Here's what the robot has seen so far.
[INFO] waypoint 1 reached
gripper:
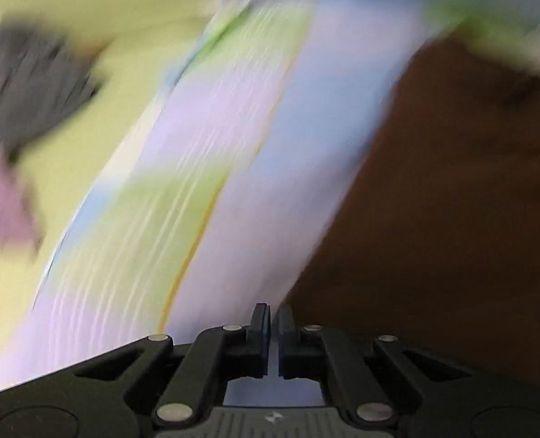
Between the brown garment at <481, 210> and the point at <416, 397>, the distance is 5.9 in.
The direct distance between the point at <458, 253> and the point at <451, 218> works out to 0.8 in.
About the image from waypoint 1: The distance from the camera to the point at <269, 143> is 8.5 in.
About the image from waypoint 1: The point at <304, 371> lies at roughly 3.6 in from the camera.
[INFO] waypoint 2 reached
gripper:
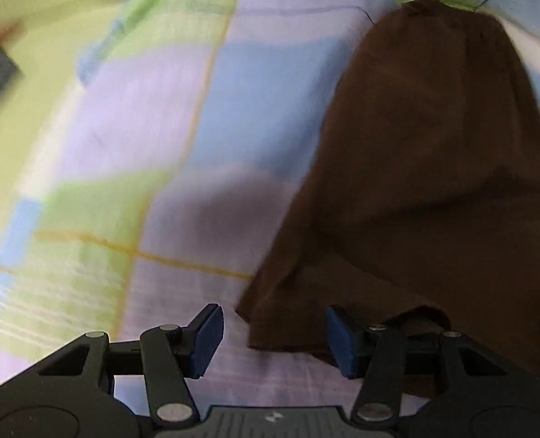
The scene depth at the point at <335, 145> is 8.5 in.
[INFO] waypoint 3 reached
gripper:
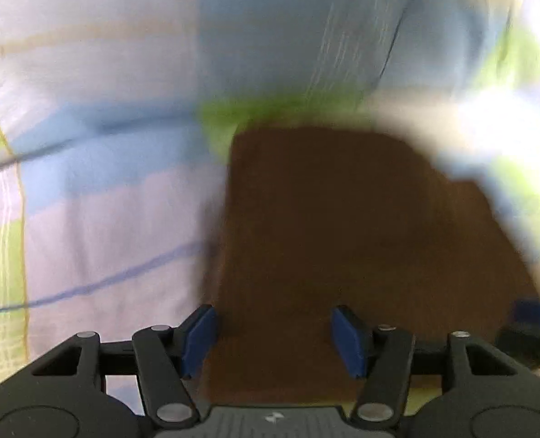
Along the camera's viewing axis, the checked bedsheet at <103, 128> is 9.3 in out.
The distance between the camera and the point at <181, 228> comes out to 7.9 in.
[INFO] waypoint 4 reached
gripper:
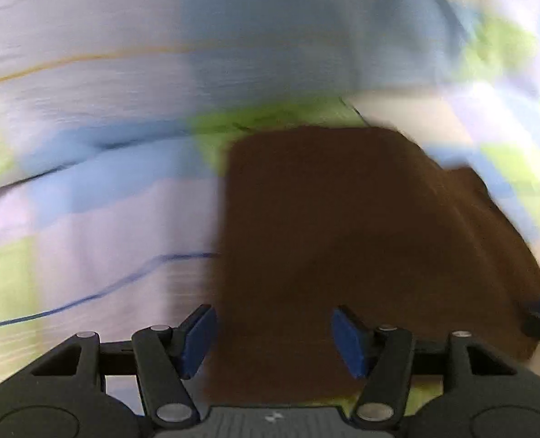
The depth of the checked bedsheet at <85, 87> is 7.7 in.
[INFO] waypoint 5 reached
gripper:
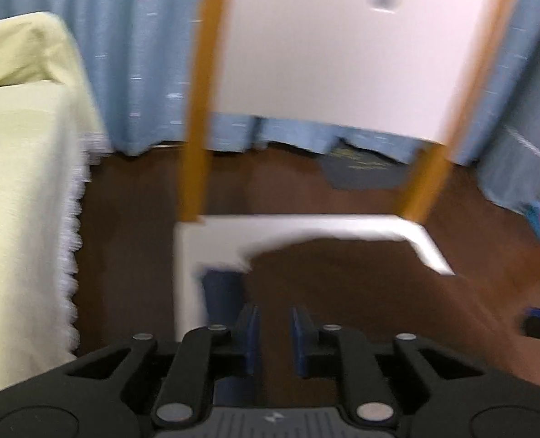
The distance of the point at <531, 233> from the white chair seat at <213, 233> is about 70.8 in.
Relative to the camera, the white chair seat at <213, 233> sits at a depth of 17.2 in.
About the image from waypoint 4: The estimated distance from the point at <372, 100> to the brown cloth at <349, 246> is 6.9 in.
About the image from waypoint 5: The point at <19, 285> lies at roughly 14.1 in from the camera.
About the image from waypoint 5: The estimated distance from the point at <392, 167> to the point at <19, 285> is 58.1 in.
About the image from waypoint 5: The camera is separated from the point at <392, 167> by 57.9 in.
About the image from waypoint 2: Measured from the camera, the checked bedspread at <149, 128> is 9.0 in away.
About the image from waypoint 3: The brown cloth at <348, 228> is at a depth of 7.9 in.
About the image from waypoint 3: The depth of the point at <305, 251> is 7.5 in.
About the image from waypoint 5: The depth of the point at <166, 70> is 39.6 in.
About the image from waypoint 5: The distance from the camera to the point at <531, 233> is 56.2 in.
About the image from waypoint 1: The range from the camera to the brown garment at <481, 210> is 6.7 in.
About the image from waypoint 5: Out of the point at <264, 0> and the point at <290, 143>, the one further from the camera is the point at <290, 143>.
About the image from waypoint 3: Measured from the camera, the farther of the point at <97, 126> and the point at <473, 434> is the point at <97, 126>.
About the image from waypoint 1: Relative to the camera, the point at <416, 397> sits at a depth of 2.4 in.
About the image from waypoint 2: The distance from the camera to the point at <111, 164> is 8.3 in.
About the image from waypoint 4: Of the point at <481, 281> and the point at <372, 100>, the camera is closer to the point at <481, 281>.
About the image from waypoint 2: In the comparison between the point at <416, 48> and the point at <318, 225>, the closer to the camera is the point at <318, 225>.
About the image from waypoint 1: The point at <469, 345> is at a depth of 5.3 in.
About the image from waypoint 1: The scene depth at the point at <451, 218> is 6.7 in.
